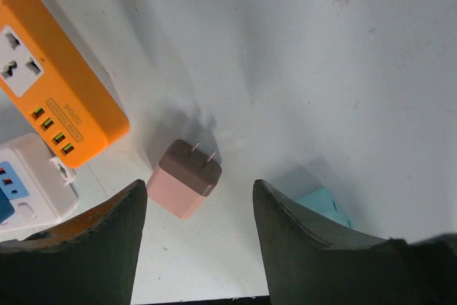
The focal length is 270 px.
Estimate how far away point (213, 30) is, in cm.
16.5
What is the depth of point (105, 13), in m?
0.18
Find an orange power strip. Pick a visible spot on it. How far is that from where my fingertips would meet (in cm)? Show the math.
Where the fingertips would meet: pixel (199, 185), depth ≈ 14.9 cm
Orange power strip: pixel (10, 32), depth ≈ 17.0 cm
Forward = object depth − fingertip depth = 17.0 − 14.9 = 2.1 cm
Right of the fingertips ≈ -11.9 cm
Down from the fingertips ≈ -9.4 cm
Distance = √(forward² + right² + down²) = √(2.1² + (-11.9)² + (-9.4)²) = 15.3 cm
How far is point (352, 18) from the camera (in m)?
0.14
